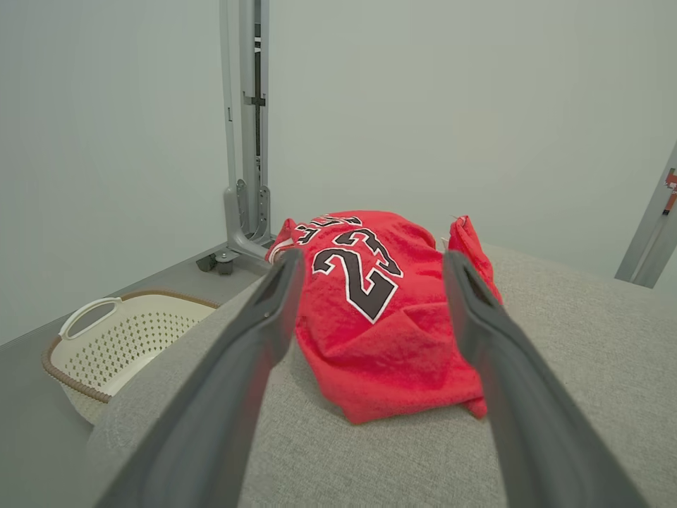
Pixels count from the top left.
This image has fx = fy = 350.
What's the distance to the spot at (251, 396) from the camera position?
7.1 centimeters
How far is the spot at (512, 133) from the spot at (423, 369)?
65.7 centimeters
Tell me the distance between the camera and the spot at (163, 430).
5.9 centimeters
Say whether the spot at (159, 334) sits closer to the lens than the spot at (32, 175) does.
no
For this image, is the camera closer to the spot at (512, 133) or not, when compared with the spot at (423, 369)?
no
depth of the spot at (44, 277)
70.1 centimeters
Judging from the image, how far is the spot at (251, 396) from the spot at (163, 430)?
1.7 centimeters
